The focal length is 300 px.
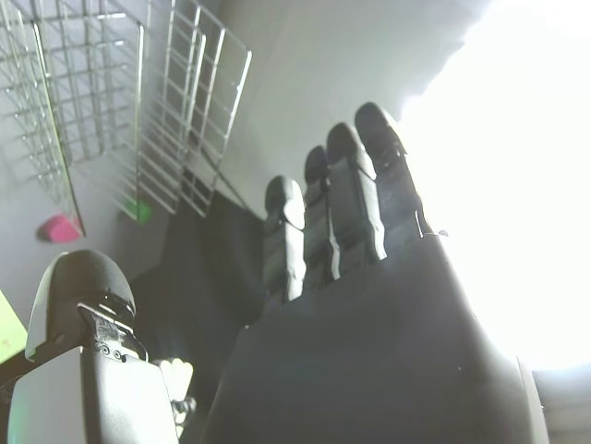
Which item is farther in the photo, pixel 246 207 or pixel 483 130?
pixel 246 207

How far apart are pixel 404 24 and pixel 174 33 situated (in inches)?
10.26

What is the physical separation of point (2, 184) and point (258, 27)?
346 mm

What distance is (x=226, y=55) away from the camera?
0.41 metres

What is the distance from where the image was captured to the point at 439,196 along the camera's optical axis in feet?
1.34

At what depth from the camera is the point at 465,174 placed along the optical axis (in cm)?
38.0

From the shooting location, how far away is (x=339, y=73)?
0.38m

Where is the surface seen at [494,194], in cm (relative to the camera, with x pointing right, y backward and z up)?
(23.1, -38.1, 4.6)

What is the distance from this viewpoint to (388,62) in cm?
34.8

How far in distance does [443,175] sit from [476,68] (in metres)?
0.12

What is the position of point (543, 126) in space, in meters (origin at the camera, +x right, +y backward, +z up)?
(0.249, -0.319, 0.112)

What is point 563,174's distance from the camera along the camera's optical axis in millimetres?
336

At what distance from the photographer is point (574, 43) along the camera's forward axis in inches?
10.70

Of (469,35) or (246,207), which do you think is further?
(246,207)

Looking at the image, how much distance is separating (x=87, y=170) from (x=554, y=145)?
563mm

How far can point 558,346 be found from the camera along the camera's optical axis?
0.49 m

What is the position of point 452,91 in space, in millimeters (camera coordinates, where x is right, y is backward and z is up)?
(158, -337, 157)

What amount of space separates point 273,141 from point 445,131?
0.24m

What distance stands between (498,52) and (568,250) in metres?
0.27

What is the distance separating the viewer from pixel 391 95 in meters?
0.36
